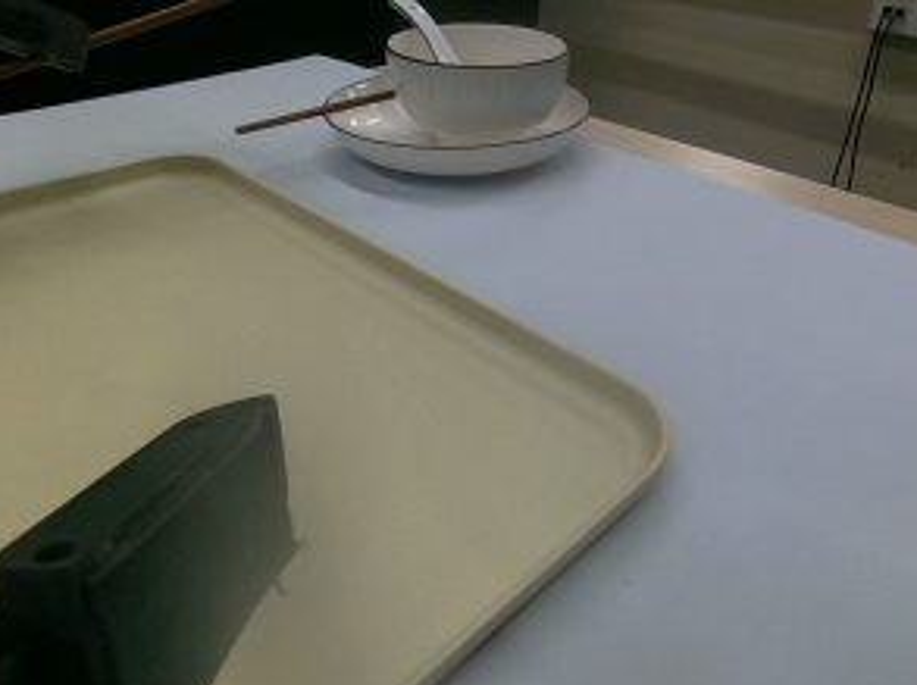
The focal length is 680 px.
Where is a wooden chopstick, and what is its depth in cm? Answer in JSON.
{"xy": [352, 101], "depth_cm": 44.9}
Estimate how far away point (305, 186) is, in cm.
42.9
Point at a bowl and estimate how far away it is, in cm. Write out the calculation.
Pixel: (483, 101)
Opposite edges: (392, 84), (564, 84)
Size in pixels = 564 − 392 = 172 px
True size ≈ 10.8 cm
Distance = focal length × true size / size in pixels = 680 × 10.8 / 172 = 42.7 cm
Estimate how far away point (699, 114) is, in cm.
157.2
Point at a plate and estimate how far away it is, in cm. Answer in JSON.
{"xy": [436, 161], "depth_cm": 40.7}
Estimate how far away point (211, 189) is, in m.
0.405
